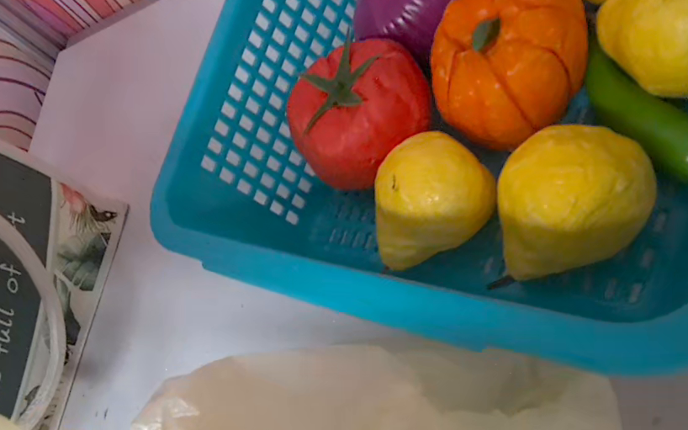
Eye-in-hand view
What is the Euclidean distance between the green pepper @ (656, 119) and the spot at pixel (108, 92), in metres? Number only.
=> 0.523
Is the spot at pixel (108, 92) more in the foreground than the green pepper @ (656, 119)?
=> no
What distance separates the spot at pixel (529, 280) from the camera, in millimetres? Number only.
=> 286
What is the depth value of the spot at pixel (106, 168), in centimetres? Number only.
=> 56.1
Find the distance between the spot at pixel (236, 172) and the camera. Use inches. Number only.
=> 13.4
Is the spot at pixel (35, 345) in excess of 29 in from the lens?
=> no
